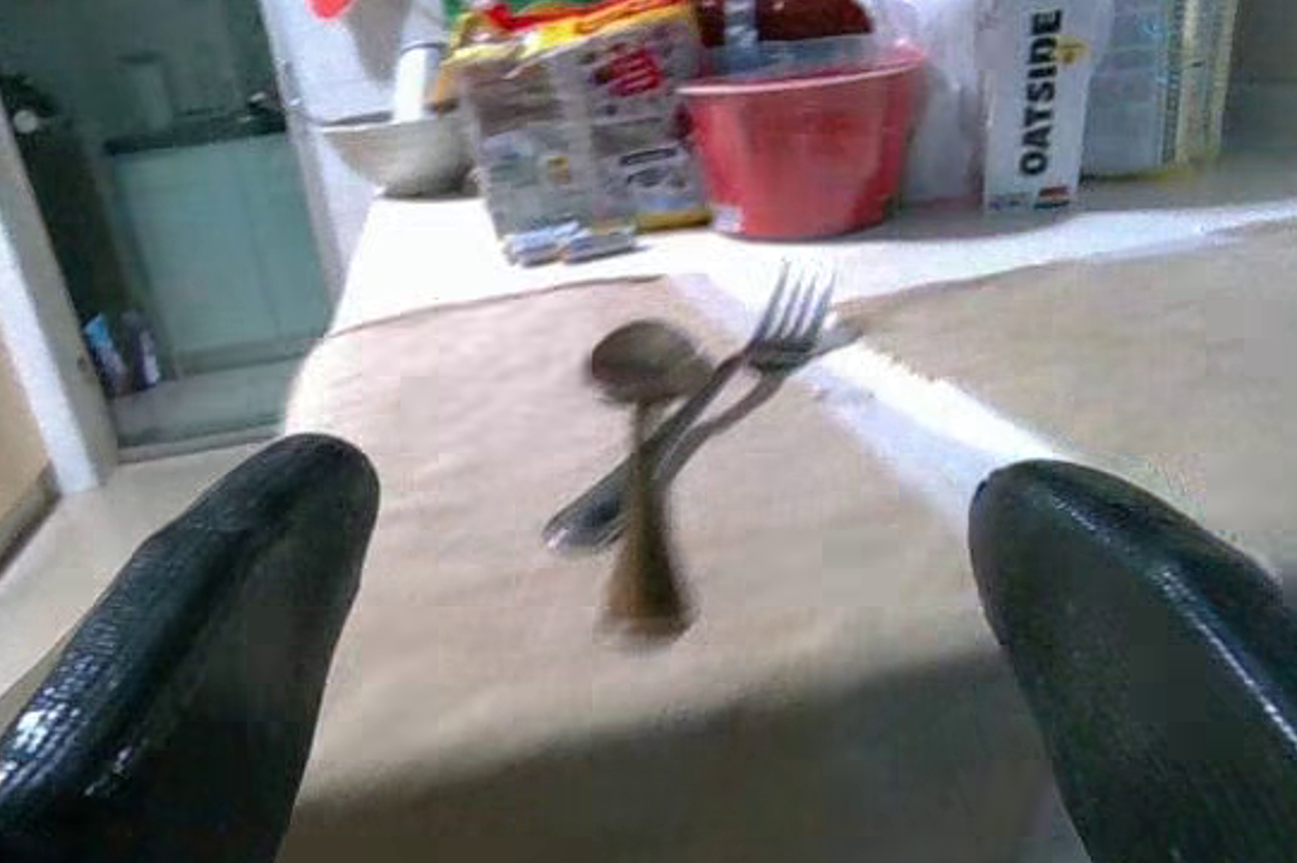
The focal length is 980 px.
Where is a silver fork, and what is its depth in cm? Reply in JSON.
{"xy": [787, 336], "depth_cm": 35.7}
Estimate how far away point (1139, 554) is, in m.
0.074
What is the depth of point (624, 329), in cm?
38.6
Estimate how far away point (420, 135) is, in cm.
72.6
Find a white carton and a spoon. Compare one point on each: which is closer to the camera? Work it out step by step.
White carton: at (1036, 41), depth ≈ 44.8 cm
Spoon: at (648, 365), depth ≈ 34.7 cm
Comparison: 34.7 < 44.8
Answer: spoon
